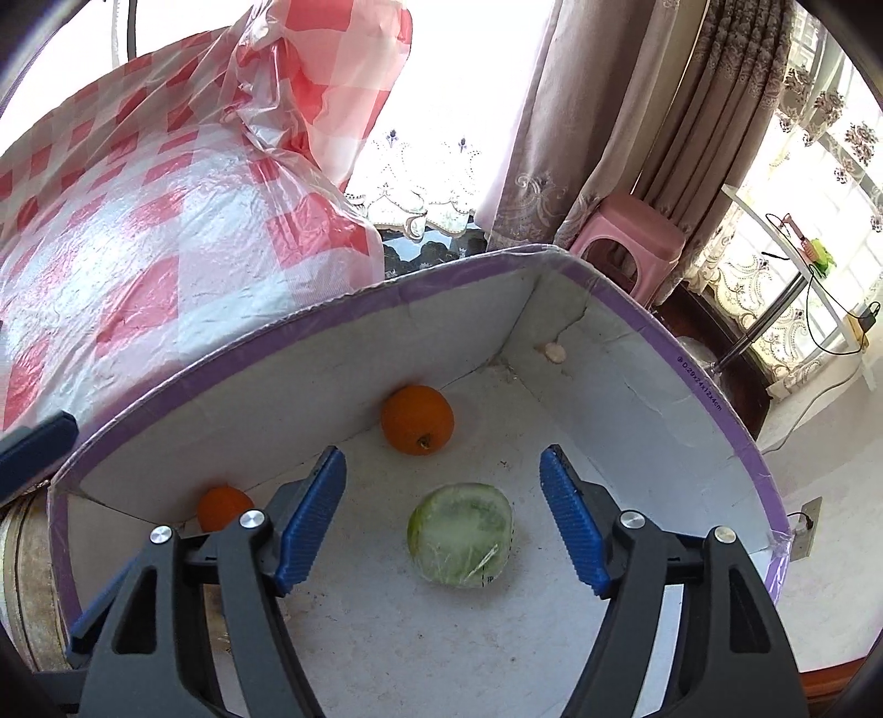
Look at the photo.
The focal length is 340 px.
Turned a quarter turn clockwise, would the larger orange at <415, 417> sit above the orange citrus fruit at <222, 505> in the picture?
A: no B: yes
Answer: A
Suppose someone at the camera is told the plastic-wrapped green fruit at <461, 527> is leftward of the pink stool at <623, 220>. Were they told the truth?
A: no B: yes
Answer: B
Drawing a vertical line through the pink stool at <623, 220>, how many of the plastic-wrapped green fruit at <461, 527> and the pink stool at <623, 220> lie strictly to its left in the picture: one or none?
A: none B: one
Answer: B
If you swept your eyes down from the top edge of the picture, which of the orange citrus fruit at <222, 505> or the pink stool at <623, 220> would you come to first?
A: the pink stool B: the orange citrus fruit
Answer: A
